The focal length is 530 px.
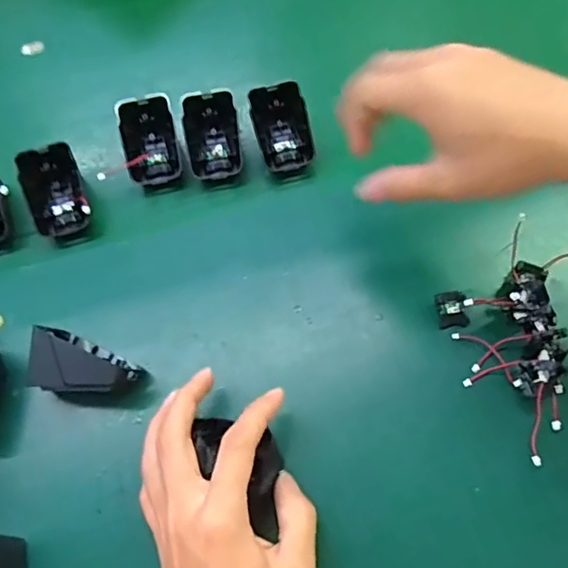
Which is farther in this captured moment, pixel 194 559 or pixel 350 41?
pixel 350 41

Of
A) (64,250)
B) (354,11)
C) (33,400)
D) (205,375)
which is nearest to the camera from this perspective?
(205,375)

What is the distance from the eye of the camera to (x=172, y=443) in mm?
294

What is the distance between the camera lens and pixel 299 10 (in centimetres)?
99.1

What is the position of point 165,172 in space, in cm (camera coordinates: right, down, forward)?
(-9.7, -9.1, 43.6)

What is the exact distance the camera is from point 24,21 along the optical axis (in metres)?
0.77

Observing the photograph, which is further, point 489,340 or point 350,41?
point 350,41

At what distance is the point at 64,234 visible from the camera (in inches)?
16.62

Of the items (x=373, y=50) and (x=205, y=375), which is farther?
(x=373, y=50)

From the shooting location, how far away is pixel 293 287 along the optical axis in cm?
38.6

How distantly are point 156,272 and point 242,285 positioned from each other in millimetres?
69

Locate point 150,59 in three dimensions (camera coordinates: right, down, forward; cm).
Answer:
(-24.0, -40.2, 95.6)

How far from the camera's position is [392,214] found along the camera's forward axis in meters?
0.42

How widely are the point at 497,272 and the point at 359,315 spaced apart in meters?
0.10

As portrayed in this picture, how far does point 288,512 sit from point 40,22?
0.79m

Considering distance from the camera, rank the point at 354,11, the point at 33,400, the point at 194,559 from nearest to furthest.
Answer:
1. the point at 194,559
2. the point at 33,400
3. the point at 354,11

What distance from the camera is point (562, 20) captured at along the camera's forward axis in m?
0.92

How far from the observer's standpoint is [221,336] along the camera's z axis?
374 mm

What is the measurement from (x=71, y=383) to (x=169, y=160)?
7.81 inches

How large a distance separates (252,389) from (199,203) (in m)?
0.16

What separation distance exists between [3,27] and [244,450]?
0.75 m

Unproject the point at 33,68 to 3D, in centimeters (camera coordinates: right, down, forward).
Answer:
(-37.9, -32.7, 81.6)

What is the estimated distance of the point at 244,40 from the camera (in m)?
1.01
